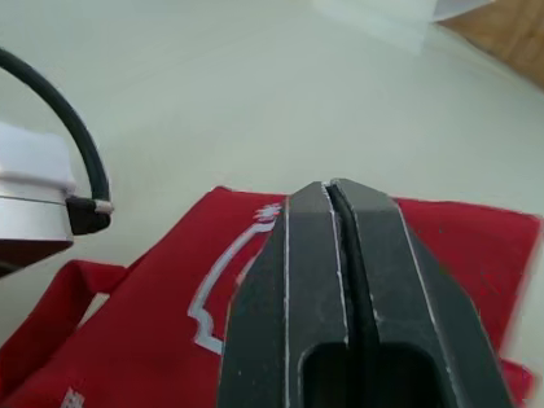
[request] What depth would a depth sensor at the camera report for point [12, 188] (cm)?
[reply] 12.9
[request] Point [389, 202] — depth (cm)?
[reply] 8.0
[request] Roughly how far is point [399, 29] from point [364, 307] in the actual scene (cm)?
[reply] 44.9
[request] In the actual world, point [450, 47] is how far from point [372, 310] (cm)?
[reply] 44.2
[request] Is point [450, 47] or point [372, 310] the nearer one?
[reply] point [372, 310]
